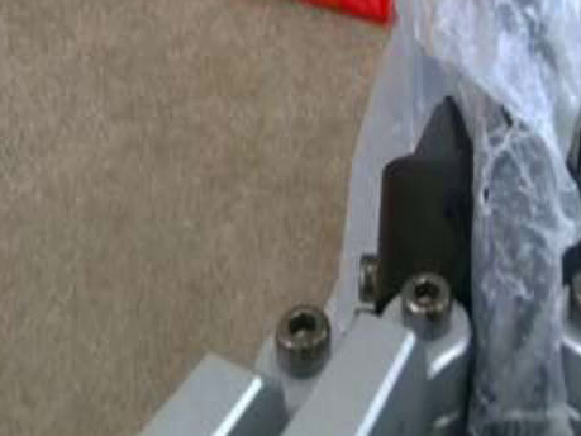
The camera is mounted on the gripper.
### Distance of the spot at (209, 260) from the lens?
Looks like 47.0 centimeters.

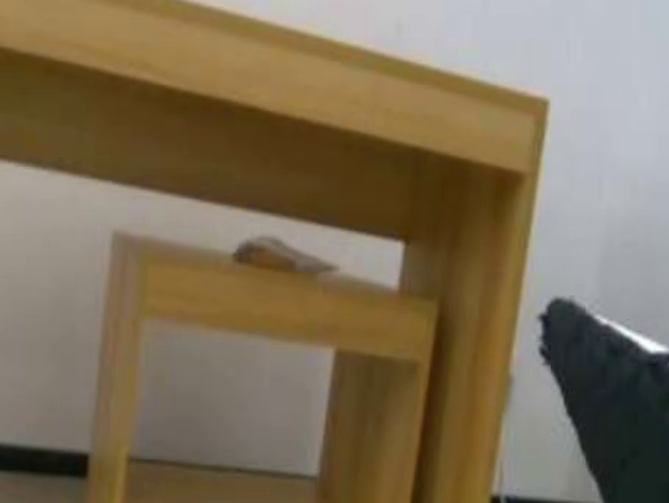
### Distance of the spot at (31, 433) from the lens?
Looks like 156.7 centimeters.

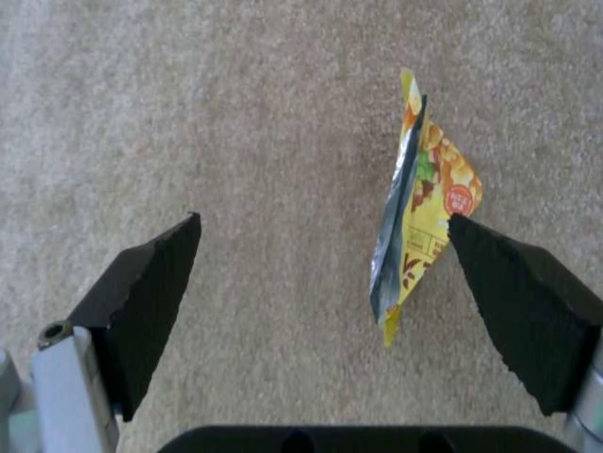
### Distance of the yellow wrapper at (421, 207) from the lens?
Looks like 18.4 centimeters.

